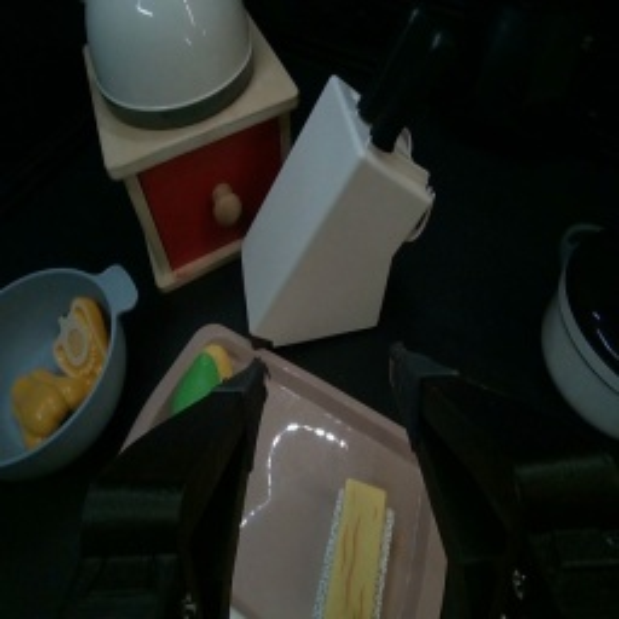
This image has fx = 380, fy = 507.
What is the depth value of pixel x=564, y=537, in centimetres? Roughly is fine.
7
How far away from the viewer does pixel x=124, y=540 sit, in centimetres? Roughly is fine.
7
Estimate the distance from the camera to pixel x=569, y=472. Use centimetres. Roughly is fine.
7
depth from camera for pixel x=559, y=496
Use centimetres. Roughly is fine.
7
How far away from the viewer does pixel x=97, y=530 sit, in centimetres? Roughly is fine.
7
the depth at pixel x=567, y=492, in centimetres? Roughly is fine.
7
